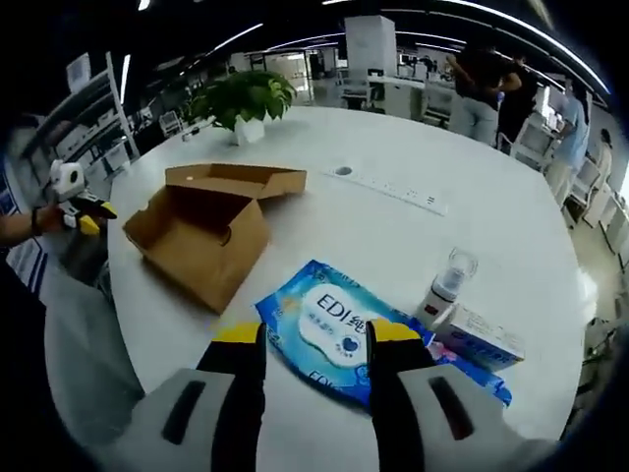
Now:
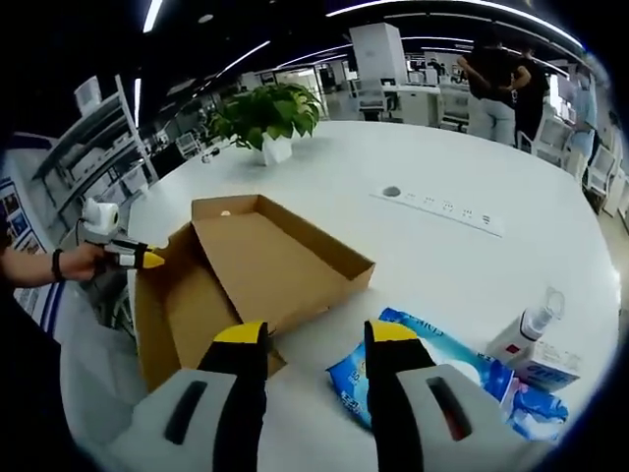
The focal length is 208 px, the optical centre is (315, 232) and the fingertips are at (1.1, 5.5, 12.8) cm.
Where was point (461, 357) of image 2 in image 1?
[374, 309]
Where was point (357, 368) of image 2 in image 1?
[281, 305]
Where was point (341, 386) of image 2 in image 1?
[266, 321]
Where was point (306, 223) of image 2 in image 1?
[255, 184]
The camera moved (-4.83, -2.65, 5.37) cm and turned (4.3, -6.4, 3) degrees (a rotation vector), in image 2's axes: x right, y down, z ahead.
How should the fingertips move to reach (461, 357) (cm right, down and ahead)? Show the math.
Same point in image 1: (374, 309)
Lens distortion: too large to triangulate
Estimated depth ~ 13.3 cm
Right of the camera ~ 13.8 cm
Down from the camera ~ 11.8 cm
Offset = (right, down, depth) - fingertips = (13.8, 11.8, 13.3) - (1.1, 5.5, 12.8) = (12.7, 6.3, 0.5) cm
If I closed now, would that point be between the fingertips? no
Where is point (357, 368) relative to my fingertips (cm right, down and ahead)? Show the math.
Same point in image 1: (281, 305)
Lens distortion: too large to triangulate
Estimated depth ~ 15.8 cm
Right of the camera ~ 3.8 cm
Down from the camera ~ 12.4 cm
Offset = (right, down, depth) - fingertips = (3.8, 12.4, 15.8) - (1.1, 5.5, 12.8) = (2.7, 6.9, 3.0) cm
If I closed now, would that point be between the fingertips? no
